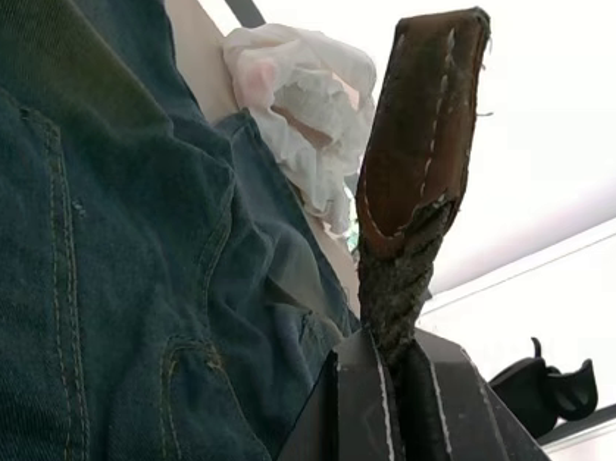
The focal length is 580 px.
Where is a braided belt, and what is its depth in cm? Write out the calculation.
Pixel: (403, 269)
Opposite edges: (373, 342), (454, 11)
Apparent size = √((454 - 373)² + (342 - 11)²) = 341 px
Real size ≈ 5.1 cm
Distance = focal length × real size / apparent size = 580 × 5.1 / 341 = 8.7 cm
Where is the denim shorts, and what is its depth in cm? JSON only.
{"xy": [5, 254], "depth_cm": 17.2}
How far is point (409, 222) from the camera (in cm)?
8.3
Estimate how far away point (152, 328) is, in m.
0.222
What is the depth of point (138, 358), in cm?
20.7
